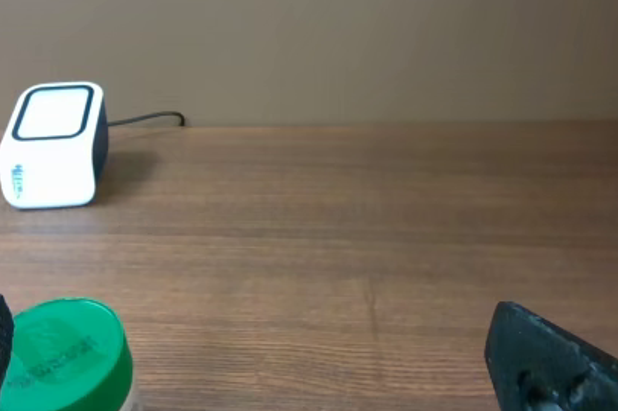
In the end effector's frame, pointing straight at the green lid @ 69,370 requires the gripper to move down.
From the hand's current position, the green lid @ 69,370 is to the left.
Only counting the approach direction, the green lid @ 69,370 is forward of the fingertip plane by 74mm.
